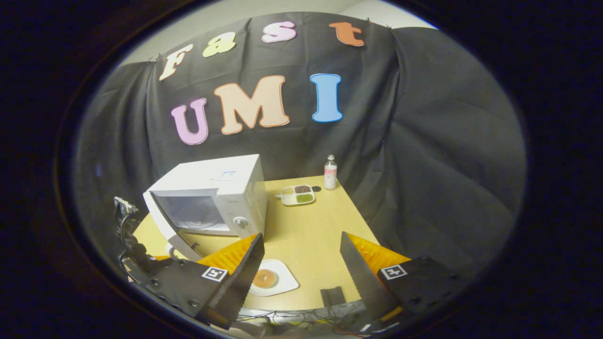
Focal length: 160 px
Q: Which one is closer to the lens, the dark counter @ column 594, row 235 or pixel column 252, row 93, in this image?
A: I don't see a dark counter.
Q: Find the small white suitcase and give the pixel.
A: I can't tell, because I don't see any small white suitcase.
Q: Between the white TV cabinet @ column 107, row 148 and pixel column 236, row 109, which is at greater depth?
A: I'd need a view that shows the white TV cabinet, and this one doesn't.
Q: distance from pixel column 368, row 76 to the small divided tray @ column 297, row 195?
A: A string stretched from pixel column 368, row 76 to the small divided tray @ column 297, row 195 would measure 85.9 cm.
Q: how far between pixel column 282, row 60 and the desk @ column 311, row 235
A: Taking depth into account, pixel column 282, row 60 and the desk @ column 311, row 235 are 93.8 cm apart.
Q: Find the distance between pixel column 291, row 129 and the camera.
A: From the viewpoint of this photo, pixel column 291, row 129 is 76.3 cm away.
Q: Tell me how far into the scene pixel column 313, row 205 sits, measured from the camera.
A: Pixel column 313, row 205 appears at a camera distance of 65.5 cm.
